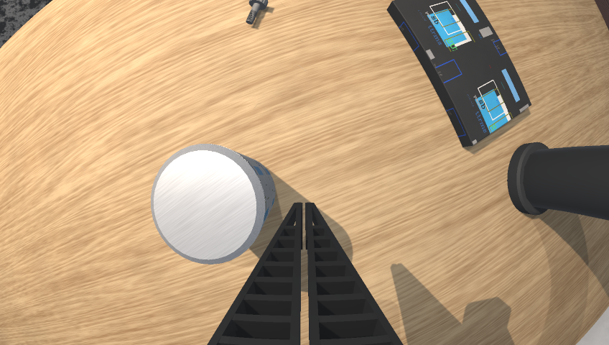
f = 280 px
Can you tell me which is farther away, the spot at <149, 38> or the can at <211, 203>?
The more distant is the spot at <149, 38>.
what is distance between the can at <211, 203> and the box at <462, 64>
They're about 0.278 m apart.
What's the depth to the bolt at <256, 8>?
Estimated at 0.251 m.
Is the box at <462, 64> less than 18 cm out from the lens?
no
